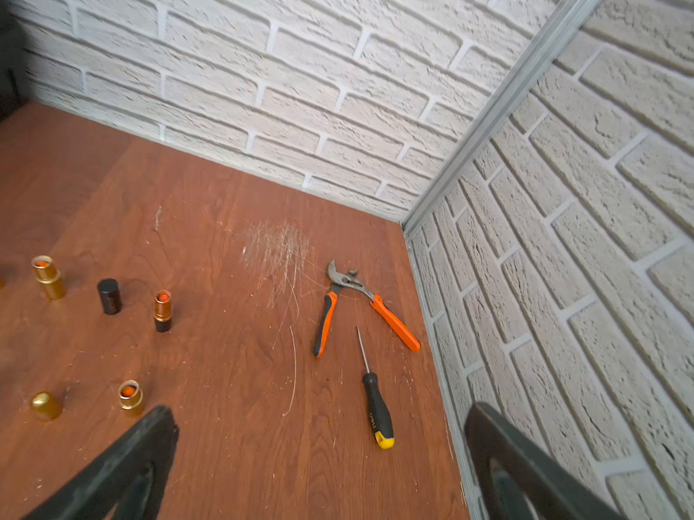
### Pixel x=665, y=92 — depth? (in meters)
0.35 meters

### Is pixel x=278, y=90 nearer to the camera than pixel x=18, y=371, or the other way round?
pixel x=18, y=371

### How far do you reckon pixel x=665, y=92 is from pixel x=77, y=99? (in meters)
0.88 meters

